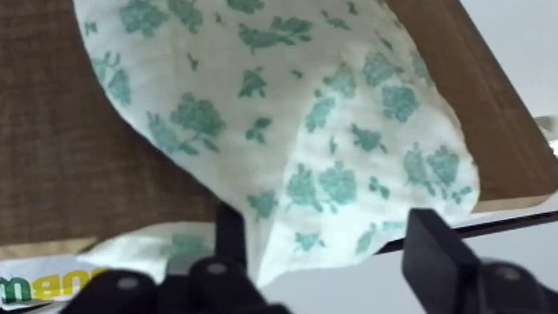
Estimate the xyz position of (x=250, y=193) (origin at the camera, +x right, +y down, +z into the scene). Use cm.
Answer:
(-0.8, 1.0, 16.3)

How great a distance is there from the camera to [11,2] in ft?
0.76

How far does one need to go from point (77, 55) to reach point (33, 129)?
0.04 m

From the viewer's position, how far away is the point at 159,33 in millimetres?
174

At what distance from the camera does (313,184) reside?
17.9cm

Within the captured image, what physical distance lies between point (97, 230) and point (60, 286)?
360 mm

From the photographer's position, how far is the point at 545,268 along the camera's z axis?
2.625ft

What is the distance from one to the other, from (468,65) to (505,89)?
0.02 metres

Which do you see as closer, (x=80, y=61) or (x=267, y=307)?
(x=267, y=307)

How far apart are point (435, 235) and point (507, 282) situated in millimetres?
29

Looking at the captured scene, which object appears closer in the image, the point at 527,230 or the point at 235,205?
the point at 235,205

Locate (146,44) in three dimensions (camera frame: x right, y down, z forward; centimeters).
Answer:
(-4.0, -3.4, 17.3)

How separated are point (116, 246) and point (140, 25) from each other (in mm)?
71

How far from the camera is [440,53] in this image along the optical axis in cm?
29.4

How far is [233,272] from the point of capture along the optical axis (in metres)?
0.12

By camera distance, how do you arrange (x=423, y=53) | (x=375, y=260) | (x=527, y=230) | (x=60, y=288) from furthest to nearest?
(x=527, y=230) > (x=375, y=260) > (x=60, y=288) > (x=423, y=53)

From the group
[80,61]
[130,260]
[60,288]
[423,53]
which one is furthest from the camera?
[60,288]

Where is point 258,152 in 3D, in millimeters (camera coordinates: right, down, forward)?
(-6, -1, 169)

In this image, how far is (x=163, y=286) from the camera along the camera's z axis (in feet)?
0.40

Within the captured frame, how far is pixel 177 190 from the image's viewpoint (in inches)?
7.99

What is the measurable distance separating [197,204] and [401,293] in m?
0.56

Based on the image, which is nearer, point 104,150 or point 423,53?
point 104,150

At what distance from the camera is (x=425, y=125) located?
0.663 feet
